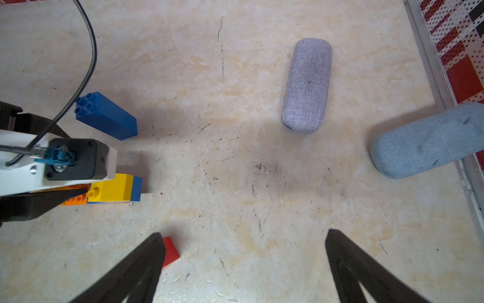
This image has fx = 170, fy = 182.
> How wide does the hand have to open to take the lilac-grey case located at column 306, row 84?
About 63 millimetres
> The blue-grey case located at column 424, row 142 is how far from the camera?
About 222 millimetres
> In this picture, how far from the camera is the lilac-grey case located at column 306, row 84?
About 257 millimetres
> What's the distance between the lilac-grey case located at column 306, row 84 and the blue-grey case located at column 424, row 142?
About 169 millimetres
